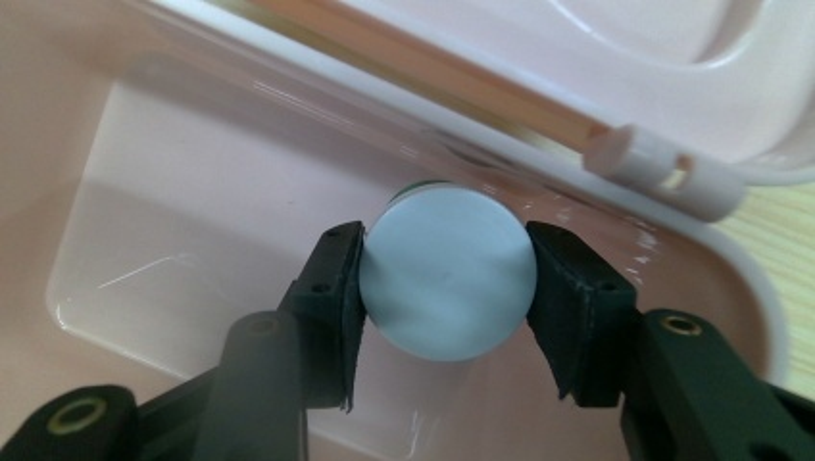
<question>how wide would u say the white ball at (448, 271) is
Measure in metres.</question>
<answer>about 0.039 metres</answer>
